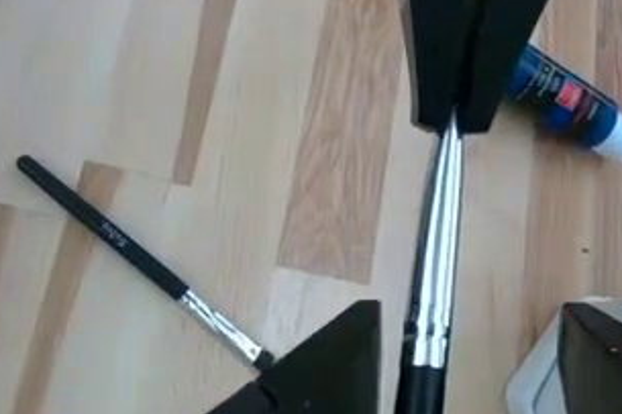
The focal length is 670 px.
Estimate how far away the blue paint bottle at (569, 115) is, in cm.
36.4
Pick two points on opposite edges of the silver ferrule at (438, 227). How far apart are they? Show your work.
Actual size ~ 3.8 cm
Edges: (423, 367), (451, 117)
Apparent size = sqrt((451 - 423)**2 + (367 - 117)**2) = 252 px
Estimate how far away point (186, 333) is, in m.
0.278
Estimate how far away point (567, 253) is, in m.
0.379
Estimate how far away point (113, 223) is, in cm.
27.6
